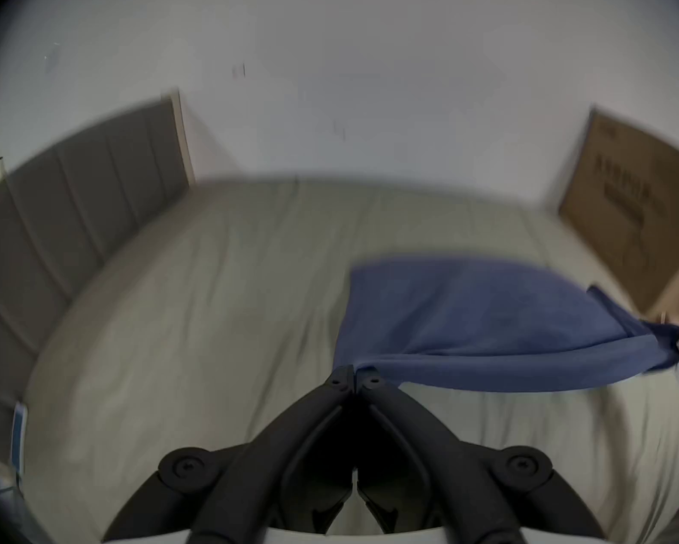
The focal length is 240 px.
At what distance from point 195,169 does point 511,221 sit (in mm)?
1155

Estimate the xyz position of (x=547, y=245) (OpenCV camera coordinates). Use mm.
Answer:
(609, -76, 539)

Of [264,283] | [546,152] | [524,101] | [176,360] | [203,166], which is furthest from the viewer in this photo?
[203,166]

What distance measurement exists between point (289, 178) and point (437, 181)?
0.512 metres

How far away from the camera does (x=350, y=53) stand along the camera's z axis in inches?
20.47

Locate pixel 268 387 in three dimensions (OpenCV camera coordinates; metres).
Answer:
(-0.088, 0.142, 0.272)

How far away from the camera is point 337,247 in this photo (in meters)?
0.491

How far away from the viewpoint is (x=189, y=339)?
316mm

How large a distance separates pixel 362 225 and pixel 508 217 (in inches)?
19.93

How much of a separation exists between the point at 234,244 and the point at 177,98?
0.674 m

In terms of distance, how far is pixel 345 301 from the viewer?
1.251 ft

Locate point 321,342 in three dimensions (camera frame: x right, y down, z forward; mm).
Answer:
(-25, 96, 326)

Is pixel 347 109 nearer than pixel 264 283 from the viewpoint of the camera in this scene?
No

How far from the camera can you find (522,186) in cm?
70.8

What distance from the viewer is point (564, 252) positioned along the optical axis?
1.700 feet

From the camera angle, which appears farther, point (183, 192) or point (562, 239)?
point (183, 192)

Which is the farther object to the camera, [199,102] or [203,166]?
[203,166]

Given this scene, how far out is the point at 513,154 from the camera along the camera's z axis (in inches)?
25.16

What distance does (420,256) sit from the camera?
0.465 m

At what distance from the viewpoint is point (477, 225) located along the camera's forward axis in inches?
23.01

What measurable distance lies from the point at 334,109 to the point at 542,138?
73.2 cm

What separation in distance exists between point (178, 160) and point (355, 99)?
0.651 m

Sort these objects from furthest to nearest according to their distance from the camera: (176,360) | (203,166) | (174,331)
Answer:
(203,166), (174,331), (176,360)
